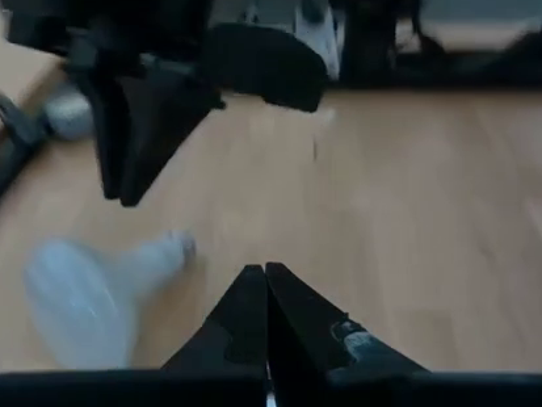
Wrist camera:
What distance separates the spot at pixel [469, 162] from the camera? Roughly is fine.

Estimated at 0.42 m.

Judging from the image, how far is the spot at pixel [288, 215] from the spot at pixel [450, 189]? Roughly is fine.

My estimate is 0.15 m.

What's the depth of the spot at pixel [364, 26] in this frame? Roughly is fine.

Estimated at 0.48 m.

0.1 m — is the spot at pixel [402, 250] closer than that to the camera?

no

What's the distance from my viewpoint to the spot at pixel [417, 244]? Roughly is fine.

0.35 m from the camera.

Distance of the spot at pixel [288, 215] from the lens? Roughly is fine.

I'd say 0.37 m.

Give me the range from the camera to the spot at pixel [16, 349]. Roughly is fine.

Maybe 0.28 m.

